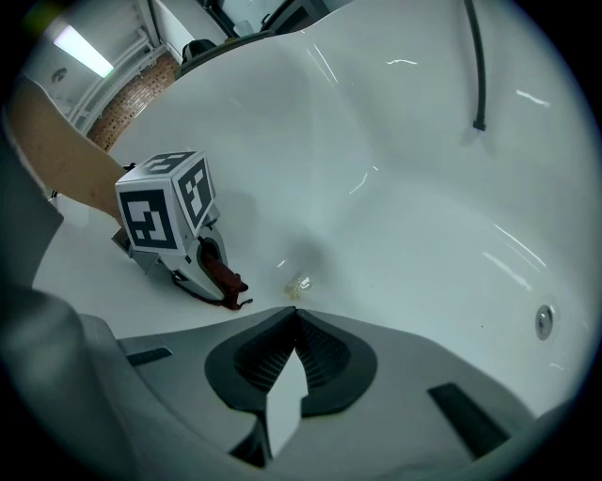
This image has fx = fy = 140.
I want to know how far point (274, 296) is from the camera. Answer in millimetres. 278
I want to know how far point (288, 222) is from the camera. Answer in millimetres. 293
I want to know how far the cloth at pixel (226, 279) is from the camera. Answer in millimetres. 193
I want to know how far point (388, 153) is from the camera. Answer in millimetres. 277
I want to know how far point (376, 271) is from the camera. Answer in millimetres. 235
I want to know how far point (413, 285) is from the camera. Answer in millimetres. 195
